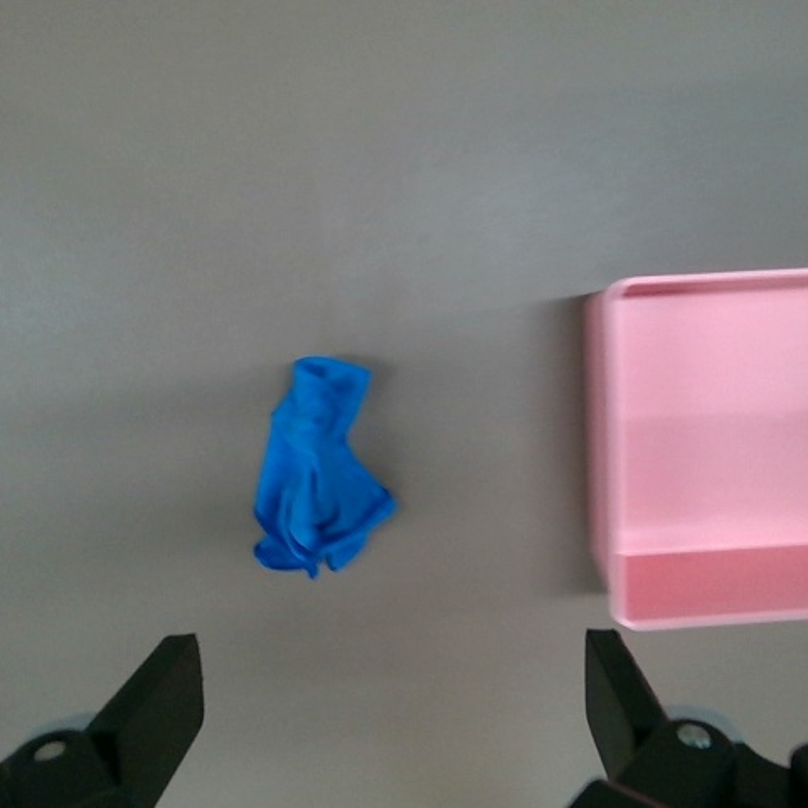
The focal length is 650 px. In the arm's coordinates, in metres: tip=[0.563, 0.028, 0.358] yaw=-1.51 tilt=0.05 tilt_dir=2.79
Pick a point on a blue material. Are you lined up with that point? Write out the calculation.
Blue material: pixel (318, 509)
Where the gripper would land: (427, 410)
Error right in the picture ≈ -0.081 m
Error up in the picture ≈ -0.068 m
Picture right, in the arm's axes = (cos(yaw), sin(yaw)) = (cos(-1.51), sin(-1.51)) = (0.061, -0.998)
Picture up, in the arm's axes = (-sin(yaw), cos(yaw)) = (0.998, 0.061)
Move = error right * picture right + error up * picture up = -0.081 * (0.061, -0.998) + (-0.068) * (0.998, 0.061) = (-0.073, 0.077) m
Goal = tip + move = (0.563, 0.028) + (-0.073, 0.077) = (0.490, 0.105) m
Distance to move = sqrt((-0.073)^2 + 0.077^2) = 0.106 m
Lined up (within 0.02 m)? 0.106 >= 0.02, so no
